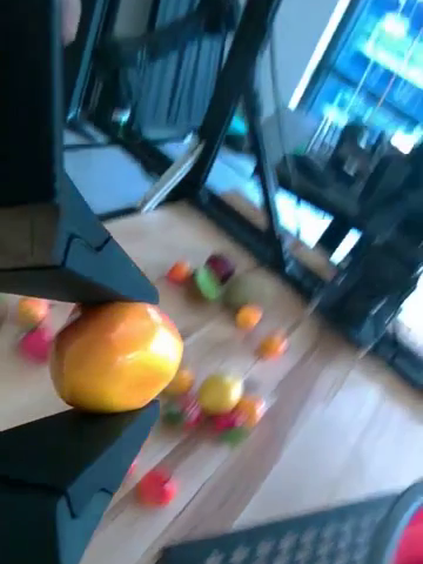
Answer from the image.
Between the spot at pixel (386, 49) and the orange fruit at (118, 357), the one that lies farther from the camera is the spot at pixel (386, 49).
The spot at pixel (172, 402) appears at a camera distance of 391 mm.
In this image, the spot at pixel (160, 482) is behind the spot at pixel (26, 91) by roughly 273 mm.
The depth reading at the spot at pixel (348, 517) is 223 mm.
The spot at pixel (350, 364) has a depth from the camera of 568 mm.
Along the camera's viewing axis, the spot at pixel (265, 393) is 458 mm out.
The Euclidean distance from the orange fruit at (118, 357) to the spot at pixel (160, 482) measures 278 mm.
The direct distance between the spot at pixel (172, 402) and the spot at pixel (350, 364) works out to 309 mm.
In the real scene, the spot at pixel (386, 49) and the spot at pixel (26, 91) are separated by 3904 mm, point to point.
